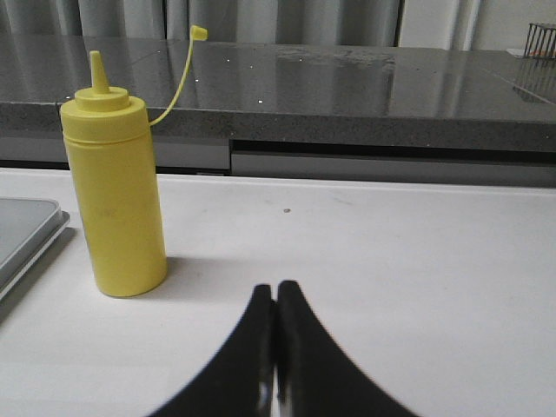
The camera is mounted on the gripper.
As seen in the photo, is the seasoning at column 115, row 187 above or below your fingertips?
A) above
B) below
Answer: A) above
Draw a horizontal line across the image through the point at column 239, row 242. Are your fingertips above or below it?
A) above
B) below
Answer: B) below
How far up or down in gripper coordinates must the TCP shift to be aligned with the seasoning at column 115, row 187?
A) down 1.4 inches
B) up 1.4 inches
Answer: A) down 1.4 inches
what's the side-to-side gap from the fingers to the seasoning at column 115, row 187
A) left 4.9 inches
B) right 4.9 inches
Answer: A) left 4.9 inches
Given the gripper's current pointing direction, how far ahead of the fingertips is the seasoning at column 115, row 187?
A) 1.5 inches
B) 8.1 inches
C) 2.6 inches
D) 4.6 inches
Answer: B) 8.1 inches
